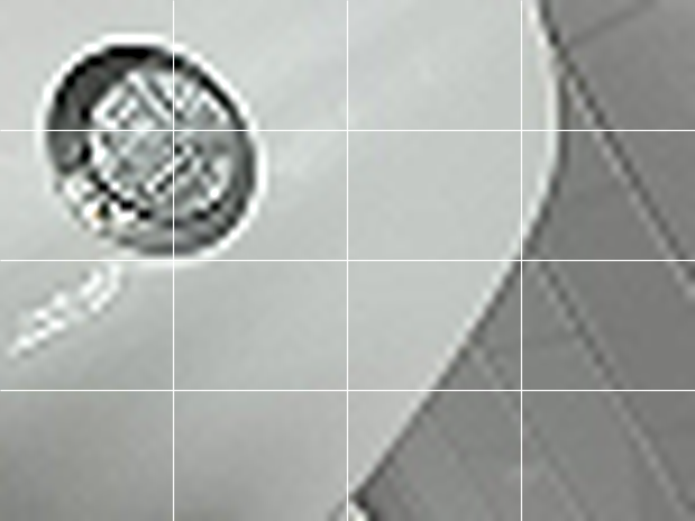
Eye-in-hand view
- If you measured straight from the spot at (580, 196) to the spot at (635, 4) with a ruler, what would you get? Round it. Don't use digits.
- eleven centimetres
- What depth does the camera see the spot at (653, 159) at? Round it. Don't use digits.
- forty-two centimetres
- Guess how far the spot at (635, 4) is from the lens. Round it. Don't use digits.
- forty centimetres
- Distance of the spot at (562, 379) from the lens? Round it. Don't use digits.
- fifty-three centimetres
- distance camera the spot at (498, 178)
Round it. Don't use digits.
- thirty-three centimetres
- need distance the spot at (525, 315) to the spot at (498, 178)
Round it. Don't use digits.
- twenty-one centimetres
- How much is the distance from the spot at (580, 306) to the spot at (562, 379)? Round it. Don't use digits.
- six centimetres
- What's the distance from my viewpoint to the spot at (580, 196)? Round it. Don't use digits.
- forty-six centimetres
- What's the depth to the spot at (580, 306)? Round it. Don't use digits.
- forty-nine centimetres
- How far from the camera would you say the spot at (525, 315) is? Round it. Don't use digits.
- fifty-two centimetres
